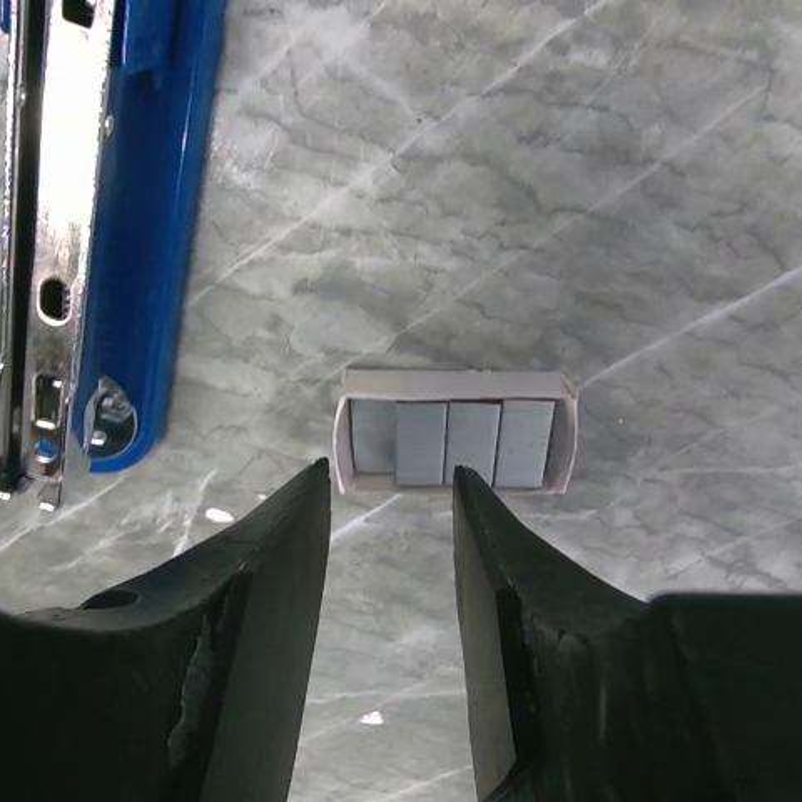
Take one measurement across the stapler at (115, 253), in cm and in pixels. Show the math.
True size ≈ 3.8 cm
Edges: (3, 252), (189, 255)
Size in the image = √((189 - 3)² + (255 - 252)²) = 186 px
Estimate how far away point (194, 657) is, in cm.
6.0
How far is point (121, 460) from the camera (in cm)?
17.2
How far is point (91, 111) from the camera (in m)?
0.111
